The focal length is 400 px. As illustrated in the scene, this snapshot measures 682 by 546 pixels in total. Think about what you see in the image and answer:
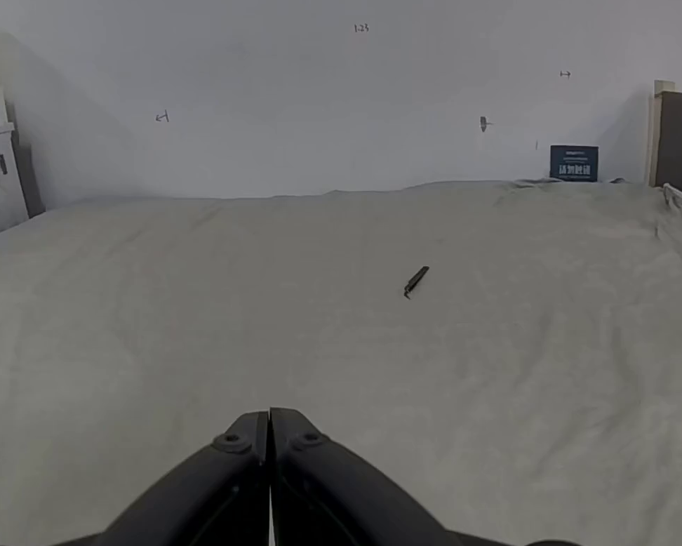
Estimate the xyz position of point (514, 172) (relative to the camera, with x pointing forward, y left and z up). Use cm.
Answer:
(111.8, -53.1, 29.0)

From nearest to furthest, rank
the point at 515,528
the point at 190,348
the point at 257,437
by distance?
the point at 257,437 < the point at 515,528 < the point at 190,348

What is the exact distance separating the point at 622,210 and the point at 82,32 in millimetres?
1674

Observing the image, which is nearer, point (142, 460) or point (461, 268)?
point (142, 460)

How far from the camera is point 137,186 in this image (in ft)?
3.969

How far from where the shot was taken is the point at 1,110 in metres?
1.004

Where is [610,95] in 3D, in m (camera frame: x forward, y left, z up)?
(0.987, -0.857, 0.514)

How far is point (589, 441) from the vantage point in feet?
0.986

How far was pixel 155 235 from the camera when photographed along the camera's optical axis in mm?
816

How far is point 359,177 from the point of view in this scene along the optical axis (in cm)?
115.5

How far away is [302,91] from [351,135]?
0.191 meters

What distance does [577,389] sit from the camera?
359 mm

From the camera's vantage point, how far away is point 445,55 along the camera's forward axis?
39.06 inches

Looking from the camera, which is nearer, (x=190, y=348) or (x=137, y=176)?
(x=190, y=348)

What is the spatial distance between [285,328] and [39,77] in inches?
55.03

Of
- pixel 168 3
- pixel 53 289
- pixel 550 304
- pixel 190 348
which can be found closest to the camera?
pixel 190 348

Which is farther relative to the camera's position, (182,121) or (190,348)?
(182,121)

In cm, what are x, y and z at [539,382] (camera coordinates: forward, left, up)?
(37.6, -20.7, -11.4)

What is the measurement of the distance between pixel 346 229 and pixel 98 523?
2.183ft

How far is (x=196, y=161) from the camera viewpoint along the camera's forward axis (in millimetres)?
1162

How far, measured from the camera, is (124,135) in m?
1.135

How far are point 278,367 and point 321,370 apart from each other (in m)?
0.047

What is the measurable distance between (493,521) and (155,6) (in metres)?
1.394
